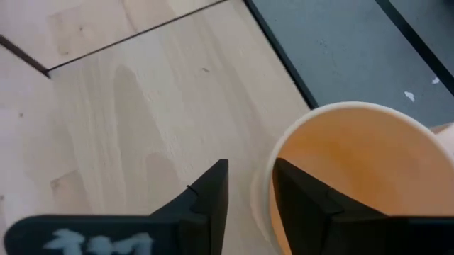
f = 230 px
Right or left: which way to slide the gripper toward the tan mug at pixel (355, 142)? right
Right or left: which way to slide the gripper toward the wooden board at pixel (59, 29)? left
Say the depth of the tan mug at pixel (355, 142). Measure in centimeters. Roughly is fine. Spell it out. thirteen centimetres
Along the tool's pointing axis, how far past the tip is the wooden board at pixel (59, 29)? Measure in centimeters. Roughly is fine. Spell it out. twenty centimetres
